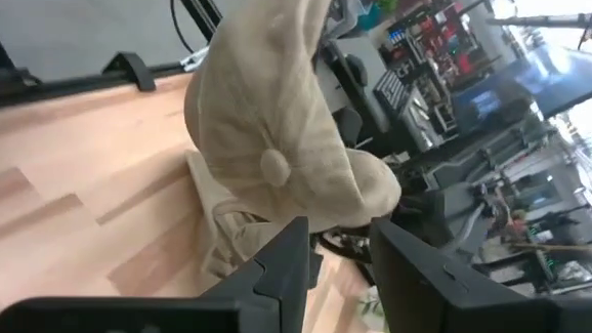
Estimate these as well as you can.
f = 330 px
- Distance (the spot at <562, 7>, the spot at <130, 284>) (millimeters): 4568
- depth gap the spot at <562, 7> vs the spot at <130, 284> (millimeters): 3003
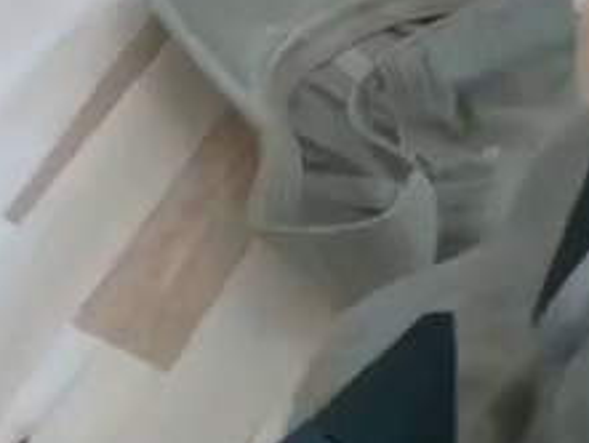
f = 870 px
- Distance (the spot at <369, 174>, the spot at <438, 364>) (millimeters): 299
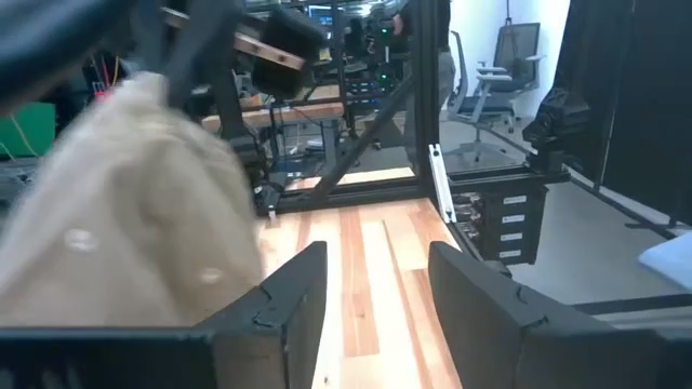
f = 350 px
- Distance (the spot at <532, 59>, the spot at <411, 74>) (millimeters): 3919
